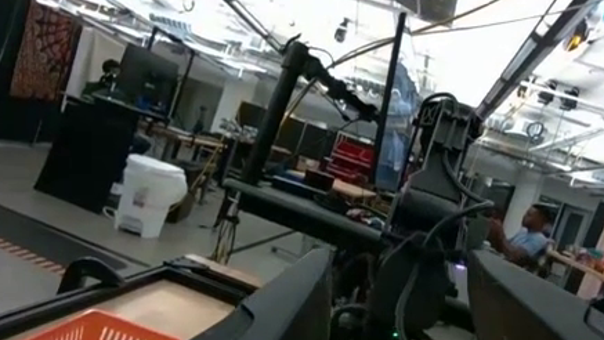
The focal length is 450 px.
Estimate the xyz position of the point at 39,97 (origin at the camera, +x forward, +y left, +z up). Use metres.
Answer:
(5.632, 3.006, 0.829)

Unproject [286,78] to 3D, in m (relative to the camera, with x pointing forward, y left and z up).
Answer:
(1.192, 0.035, 0.238)

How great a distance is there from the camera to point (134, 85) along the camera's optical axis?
4745 mm

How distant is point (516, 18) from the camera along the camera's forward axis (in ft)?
11.755

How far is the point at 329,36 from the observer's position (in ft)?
15.996

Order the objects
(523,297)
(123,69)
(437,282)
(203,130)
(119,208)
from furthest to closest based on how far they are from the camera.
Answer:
(203,130) > (123,69) > (119,208) > (437,282) > (523,297)

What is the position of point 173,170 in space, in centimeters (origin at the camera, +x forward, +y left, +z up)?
(386.9, 104.3, -1.1)

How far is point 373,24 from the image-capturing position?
4697 mm

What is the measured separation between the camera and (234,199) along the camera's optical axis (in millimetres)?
1219

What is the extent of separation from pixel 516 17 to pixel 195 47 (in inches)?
137.34

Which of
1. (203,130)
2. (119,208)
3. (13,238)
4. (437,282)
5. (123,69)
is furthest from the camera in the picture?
(203,130)

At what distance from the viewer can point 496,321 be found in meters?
0.081

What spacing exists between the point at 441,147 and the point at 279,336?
0.475 meters

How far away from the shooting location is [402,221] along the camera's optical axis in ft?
1.430

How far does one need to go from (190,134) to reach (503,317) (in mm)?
5036

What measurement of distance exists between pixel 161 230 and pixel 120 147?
81.5 cm

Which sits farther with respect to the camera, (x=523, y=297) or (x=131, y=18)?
(x=131, y=18)

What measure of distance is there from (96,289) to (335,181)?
900mm

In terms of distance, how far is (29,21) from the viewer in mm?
5410

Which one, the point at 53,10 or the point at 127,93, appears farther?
the point at 53,10

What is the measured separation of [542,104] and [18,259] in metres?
4.799

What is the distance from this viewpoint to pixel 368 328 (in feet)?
1.249

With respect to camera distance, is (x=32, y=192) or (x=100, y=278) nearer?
(x=100, y=278)
